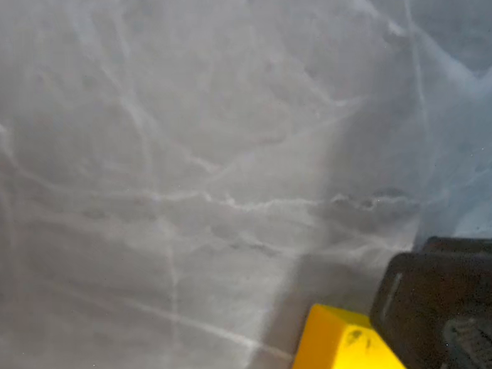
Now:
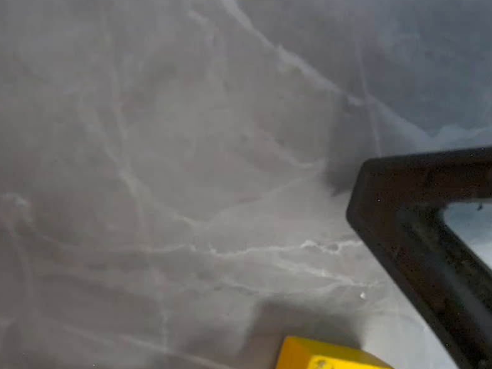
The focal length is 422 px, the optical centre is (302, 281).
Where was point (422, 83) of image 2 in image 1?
[470, 13]
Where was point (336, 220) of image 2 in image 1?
[371, 172]
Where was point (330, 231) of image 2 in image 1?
[364, 183]
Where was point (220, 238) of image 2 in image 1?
[239, 186]
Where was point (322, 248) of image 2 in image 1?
[354, 204]
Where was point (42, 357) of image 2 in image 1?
[29, 322]
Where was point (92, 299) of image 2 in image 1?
[89, 254]
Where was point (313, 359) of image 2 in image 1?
[347, 330]
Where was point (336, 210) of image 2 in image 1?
[371, 161]
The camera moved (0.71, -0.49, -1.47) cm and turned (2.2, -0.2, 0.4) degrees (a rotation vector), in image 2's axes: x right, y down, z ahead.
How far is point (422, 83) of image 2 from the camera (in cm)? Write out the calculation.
Same point in image 1: (470, 13)
Lens distortion: small, but non-square pixels can throw off triangulation
Estimated depth ≈ 11.9 cm
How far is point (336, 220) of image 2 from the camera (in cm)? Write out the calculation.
Same point in image 1: (371, 172)
Lens distortion: small, but non-square pixels can throw off triangulation
Estimated depth ≈ 11.4 cm
